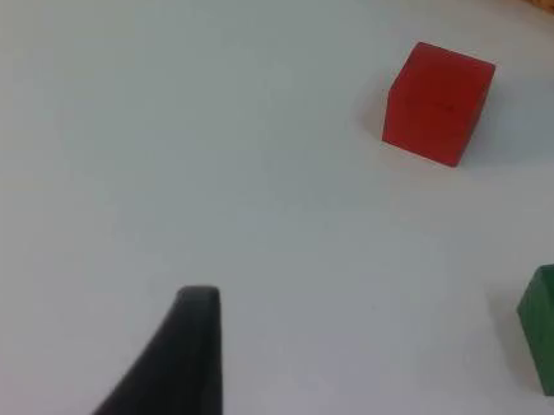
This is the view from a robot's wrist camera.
Input: Could a parallel gripper set to 32 mm close around the red cube? Write 1 for yes and 0 for no.
Output: 0
Input: What's the camera depth reading for the red cube?
Output: Approximately 462 mm.
